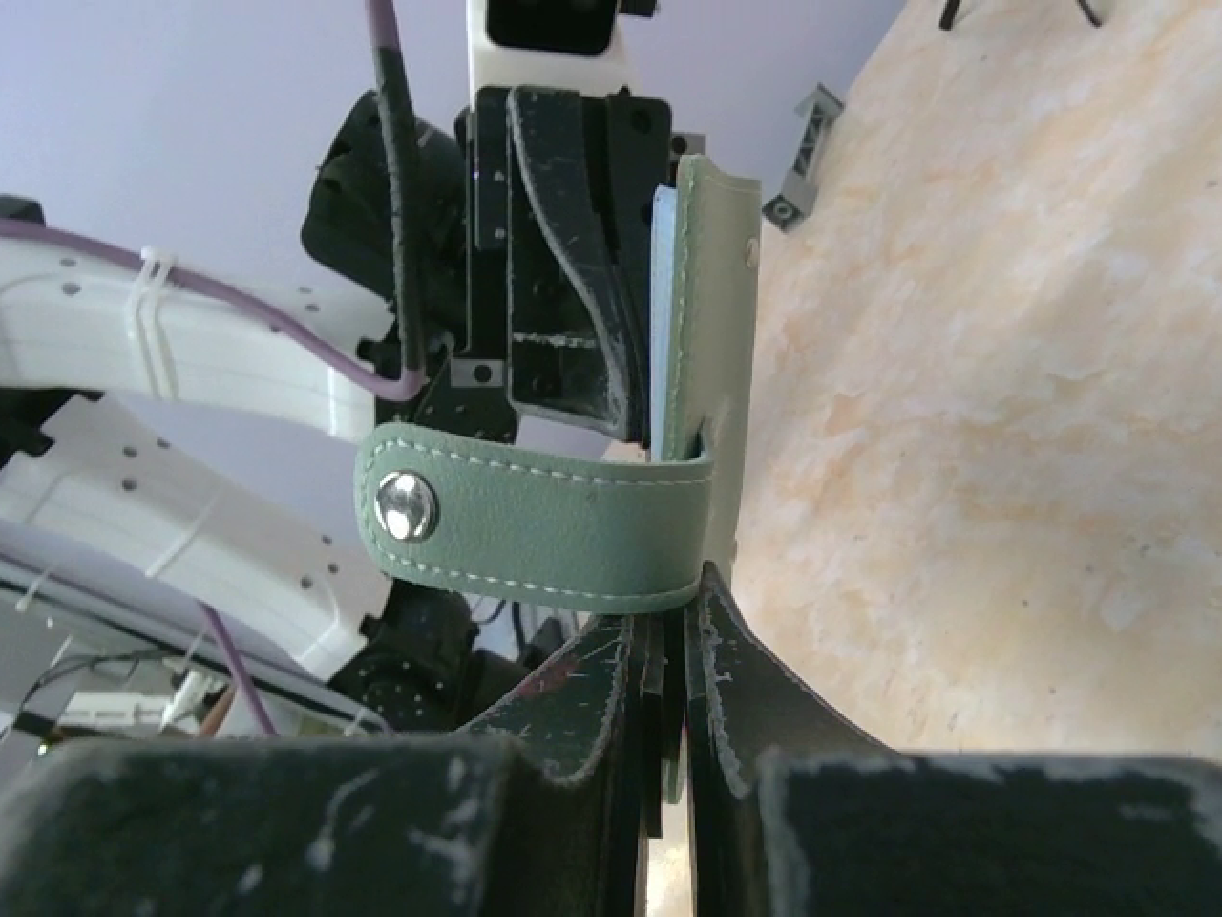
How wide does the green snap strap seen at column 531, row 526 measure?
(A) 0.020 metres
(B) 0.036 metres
A

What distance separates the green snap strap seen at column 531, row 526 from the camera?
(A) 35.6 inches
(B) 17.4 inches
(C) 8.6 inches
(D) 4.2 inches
D

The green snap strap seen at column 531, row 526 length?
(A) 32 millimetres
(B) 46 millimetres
B

